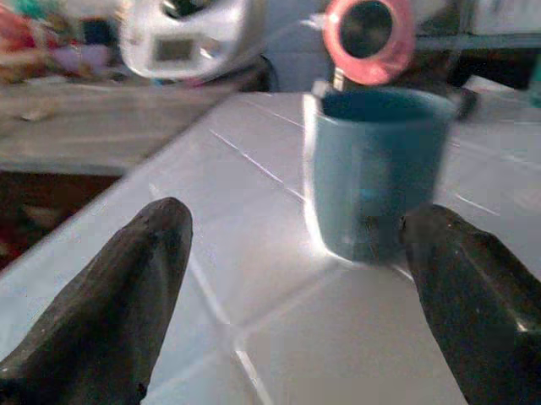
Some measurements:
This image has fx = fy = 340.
Operator: Is the spot at [292, 237] more remote from the camera than the blue cup at pixel [374, 173]?
Robot: Yes
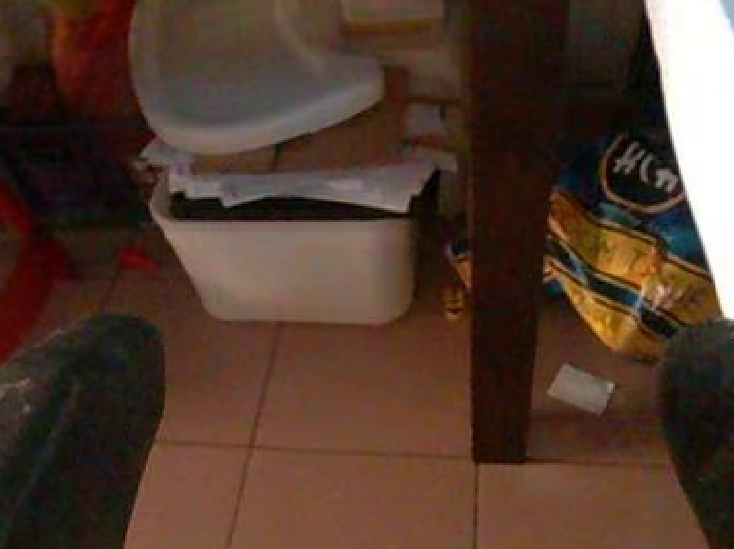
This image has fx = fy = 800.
Operator: Is the spot at [717, 26] more remote from the camera than the white bin at pixel [287, 228]?
Robot: No
